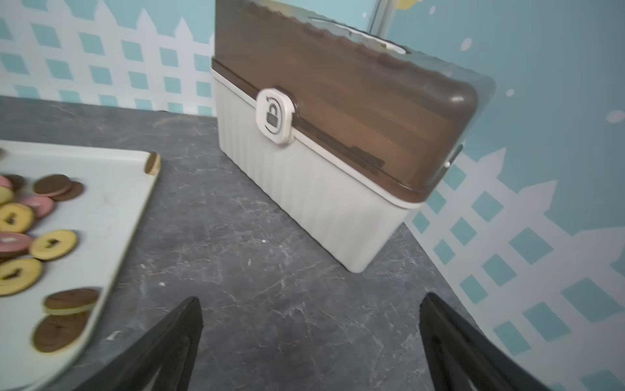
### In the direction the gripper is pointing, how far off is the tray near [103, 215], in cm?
15.0 cm

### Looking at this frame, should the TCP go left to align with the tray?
Yes

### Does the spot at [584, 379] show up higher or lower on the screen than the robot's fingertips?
Lower

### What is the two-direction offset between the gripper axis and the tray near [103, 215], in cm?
Left 23.9 cm, then down 5.1 cm

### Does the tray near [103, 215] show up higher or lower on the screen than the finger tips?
Higher

